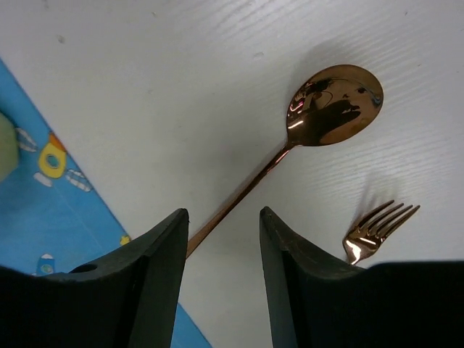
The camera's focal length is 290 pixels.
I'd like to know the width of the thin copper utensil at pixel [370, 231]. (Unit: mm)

22 mm

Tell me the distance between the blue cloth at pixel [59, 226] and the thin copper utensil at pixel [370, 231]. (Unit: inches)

9.5 in

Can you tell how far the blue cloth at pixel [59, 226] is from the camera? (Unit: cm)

23.5 cm

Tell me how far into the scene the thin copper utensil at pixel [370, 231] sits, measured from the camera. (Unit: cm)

19.2 cm

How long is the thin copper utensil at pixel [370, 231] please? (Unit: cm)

4.8 cm

